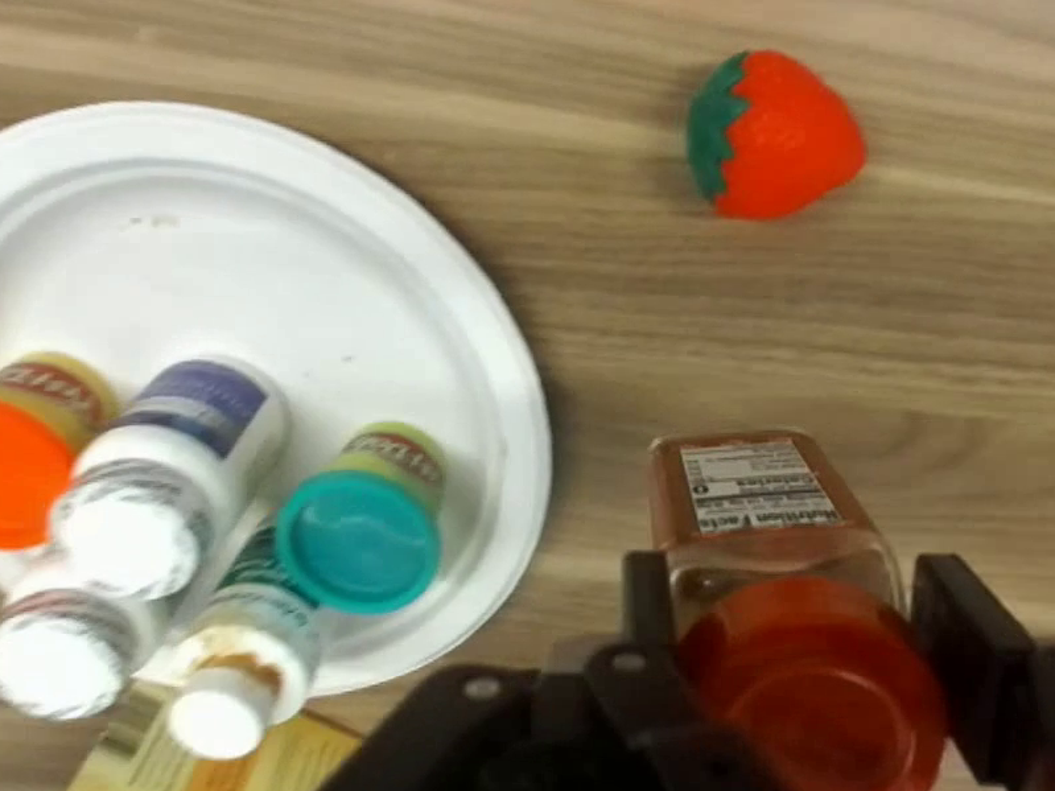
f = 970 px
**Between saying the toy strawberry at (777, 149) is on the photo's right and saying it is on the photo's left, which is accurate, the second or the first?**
the first

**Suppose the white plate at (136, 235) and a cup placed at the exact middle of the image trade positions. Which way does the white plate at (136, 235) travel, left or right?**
right

